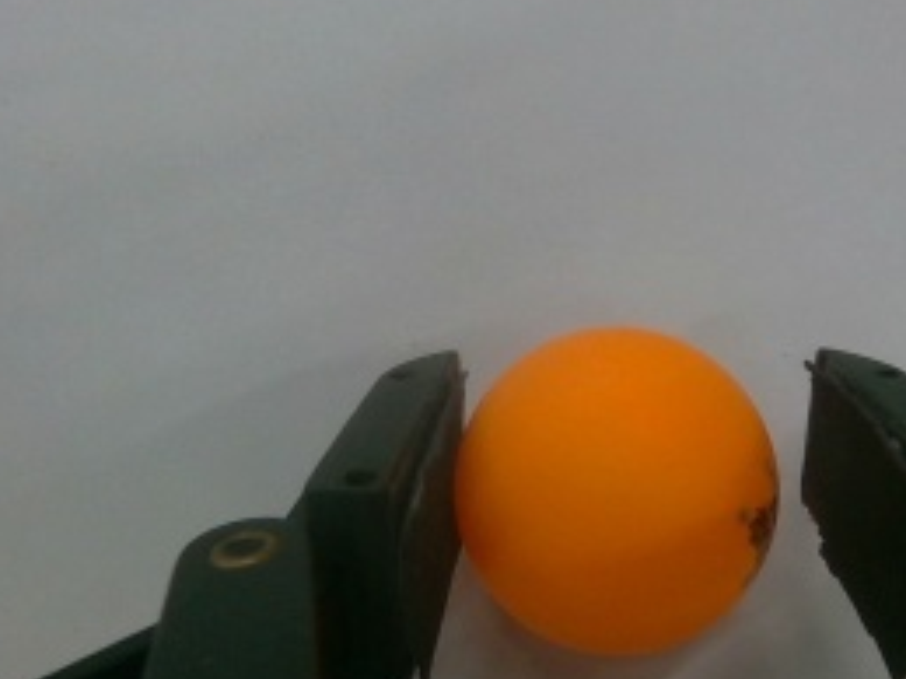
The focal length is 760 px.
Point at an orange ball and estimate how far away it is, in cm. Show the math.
Pixel: (617, 488)
Edges: (456, 493), (778, 493)
Span in the image = 778 − 456 = 322 px
Physical span ≈ 3.2 cm
Distance from the camera = focal length × physical span / span in the image = 760 × 3.2 / 322 = 7.6 cm
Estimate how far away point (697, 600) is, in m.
0.08
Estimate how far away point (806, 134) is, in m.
0.15
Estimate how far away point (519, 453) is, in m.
0.07
